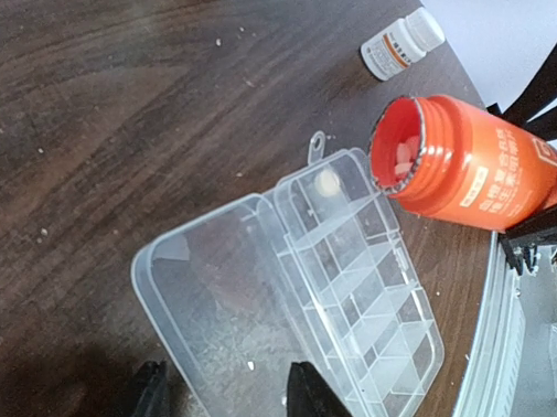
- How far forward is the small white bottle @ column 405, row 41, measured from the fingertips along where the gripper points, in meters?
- 0.180 meters more.
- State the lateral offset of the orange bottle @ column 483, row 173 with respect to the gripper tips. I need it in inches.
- About 3.9 inches to the right.
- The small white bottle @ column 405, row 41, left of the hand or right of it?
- I'd say right.
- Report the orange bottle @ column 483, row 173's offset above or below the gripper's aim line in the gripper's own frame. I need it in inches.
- In the gripper's own frame, the vertical correction needed to align with the orange bottle @ column 483, row 173 is 1.7 inches up.
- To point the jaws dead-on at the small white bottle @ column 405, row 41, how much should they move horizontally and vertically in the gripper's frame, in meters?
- Move the gripper 0.121 meters to the right and 0.087 meters up.
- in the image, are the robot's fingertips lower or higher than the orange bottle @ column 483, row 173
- In the image, the robot's fingertips appear lower than the orange bottle @ column 483, row 173.
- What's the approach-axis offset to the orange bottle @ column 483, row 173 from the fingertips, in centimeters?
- About 4.9 centimeters along the axis.
